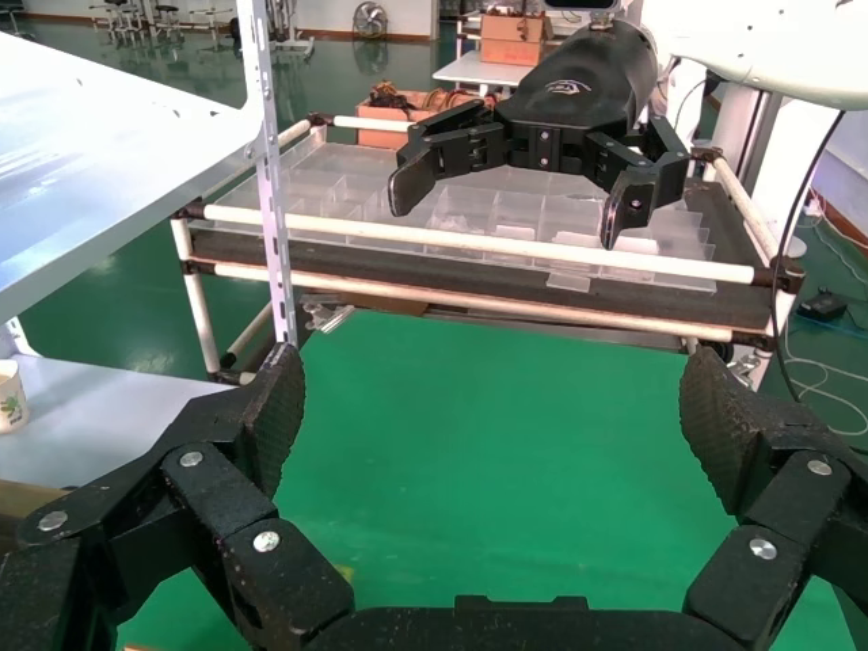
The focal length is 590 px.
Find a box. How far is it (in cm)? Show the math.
Pixel: (516, 37)
Edges: (481, 39), (544, 42)
Apparent span = √((544 − 481)² + (42 − 39)²) = 63 px
Physical span ≈ 44.6 cm
Depth = focal length × physical span / apparent span = 590 × 44.6 / 63 = 417.7 cm
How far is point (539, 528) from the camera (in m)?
0.57
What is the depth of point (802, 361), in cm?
219.7
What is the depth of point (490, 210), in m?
1.18
